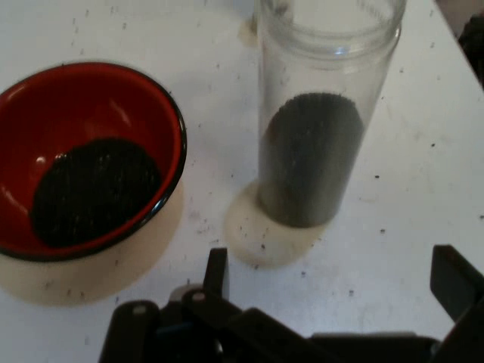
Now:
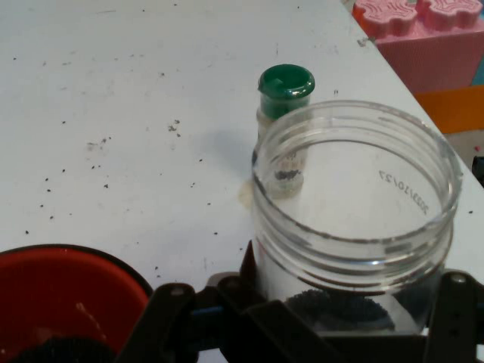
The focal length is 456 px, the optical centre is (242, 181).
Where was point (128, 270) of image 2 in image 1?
[149, 80]
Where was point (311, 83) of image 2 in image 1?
out of view
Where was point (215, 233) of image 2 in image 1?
[218, 65]
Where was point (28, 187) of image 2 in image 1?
[58, 27]
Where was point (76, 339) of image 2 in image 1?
[112, 138]
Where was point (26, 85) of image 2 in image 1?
out of view
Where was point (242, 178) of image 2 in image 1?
[241, 19]
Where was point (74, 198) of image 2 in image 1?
[98, 37]
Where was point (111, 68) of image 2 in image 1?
out of view
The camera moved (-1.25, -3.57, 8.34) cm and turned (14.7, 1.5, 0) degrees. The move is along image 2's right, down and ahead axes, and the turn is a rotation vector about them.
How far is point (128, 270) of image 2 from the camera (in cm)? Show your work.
Match in image 1: (149, 80)
Lens distortion: small
Without the rotation = (149, 80) rotated by (-14.7, -1.5, 0) degrees = (139, 198)
Shift in y = 198 - 270 = -72 px
Pixels from centre = 198 - 181 = 17 px
Depth = (focal length × move down - pixels from centre × move ahead) / shift = (456 × (-3.57) - 17 × 8.34) / (-72) = (-1627.92 - 141.78) / (-72) = -1769.7 / (-72) = 24.6 cm
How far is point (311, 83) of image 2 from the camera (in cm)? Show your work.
Match in image 1: out of view, so can't triangulate
Depth by eye ≈ 30.0 cm
